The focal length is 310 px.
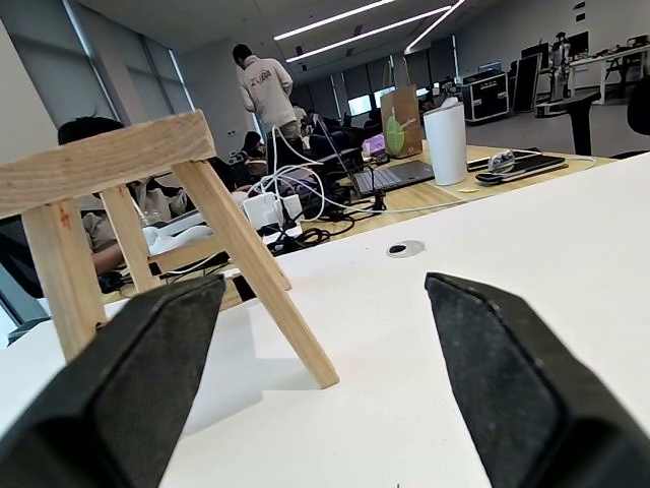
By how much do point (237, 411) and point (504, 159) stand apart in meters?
0.716

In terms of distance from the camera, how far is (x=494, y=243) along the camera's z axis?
1.267ft

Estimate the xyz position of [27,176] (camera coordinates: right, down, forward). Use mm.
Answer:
(-157, -46, 162)

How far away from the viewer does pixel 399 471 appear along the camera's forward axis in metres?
0.184

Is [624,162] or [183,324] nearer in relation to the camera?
[183,324]

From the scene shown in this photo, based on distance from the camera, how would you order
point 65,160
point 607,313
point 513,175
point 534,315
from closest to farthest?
1. point 534,315
2. point 65,160
3. point 607,313
4. point 513,175

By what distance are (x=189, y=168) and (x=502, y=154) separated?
2.301 feet

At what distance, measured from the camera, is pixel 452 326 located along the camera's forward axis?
8.3 centimetres

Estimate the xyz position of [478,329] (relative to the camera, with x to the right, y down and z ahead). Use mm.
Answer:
(35, 15, 70)

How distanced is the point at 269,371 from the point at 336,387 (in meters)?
0.073

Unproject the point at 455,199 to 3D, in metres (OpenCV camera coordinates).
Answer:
(0.255, -0.122, 0.600)

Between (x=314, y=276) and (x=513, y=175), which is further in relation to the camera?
(x=513, y=175)

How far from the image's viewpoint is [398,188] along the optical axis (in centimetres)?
79.7

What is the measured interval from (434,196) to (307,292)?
0.392 metres

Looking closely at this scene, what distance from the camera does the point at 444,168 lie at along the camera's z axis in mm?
713

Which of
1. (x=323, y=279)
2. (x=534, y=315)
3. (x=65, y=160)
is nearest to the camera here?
(x=534, y=315)

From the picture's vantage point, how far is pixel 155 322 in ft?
0.213

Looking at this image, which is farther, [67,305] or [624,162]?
[624,162]

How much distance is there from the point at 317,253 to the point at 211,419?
317mm

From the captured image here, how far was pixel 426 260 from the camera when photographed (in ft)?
1.302

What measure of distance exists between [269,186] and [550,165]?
0.594 m

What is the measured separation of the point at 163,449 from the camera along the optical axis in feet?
0.219

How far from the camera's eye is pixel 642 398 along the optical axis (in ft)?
0.585
